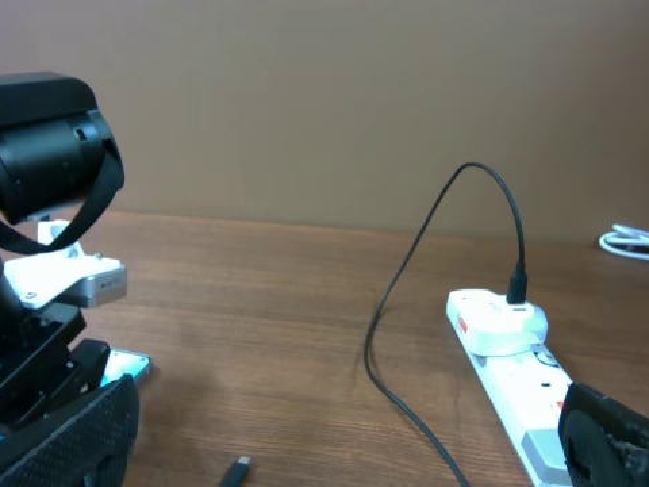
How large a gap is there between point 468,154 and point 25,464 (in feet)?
1.942

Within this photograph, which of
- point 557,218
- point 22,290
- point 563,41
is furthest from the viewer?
point 557,218

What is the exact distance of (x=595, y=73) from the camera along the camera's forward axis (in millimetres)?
518

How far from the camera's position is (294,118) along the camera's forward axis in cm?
59.5

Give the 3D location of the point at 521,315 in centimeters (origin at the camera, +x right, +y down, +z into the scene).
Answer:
(16.2, 5.9, 35.0)

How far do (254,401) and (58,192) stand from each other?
0.204 meters

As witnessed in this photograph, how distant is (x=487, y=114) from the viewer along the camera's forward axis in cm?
55.8

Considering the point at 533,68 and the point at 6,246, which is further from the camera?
the point at 533,68

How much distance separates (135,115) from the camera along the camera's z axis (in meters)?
0.623

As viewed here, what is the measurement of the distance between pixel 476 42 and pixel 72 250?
0.487m

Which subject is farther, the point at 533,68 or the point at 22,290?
the point at 533,68

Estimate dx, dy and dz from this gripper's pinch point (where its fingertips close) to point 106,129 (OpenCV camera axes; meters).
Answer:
(-0.124, -0.097, 0.151)

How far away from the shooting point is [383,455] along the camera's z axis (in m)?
0.300

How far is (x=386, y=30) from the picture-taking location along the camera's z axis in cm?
53.2

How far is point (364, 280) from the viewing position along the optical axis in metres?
0.512

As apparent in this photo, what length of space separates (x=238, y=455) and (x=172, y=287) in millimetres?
240

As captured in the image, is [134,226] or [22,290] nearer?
[22,290]

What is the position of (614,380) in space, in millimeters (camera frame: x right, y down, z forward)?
(253, 120, 365)

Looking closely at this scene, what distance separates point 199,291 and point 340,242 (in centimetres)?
20.3

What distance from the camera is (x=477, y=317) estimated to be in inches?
14.09

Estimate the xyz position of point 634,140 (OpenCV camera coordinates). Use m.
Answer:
(0.406, -0.135, 0.545)

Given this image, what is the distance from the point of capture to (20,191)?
0.214 meters

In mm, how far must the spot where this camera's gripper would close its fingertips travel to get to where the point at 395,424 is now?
255

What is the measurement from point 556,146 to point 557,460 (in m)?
0.428

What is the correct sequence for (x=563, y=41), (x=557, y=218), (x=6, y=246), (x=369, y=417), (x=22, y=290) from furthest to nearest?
(x=557, y=218) → (x=563, y=41) → (x=369, y=417) → (x=22, y=290) → (x=6, y=246)

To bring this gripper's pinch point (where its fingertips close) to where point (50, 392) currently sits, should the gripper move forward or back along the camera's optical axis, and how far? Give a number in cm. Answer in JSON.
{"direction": "forward", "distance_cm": 14.5}

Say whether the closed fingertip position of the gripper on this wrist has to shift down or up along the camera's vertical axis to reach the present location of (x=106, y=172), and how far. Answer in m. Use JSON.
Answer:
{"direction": "up", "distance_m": 0.073}
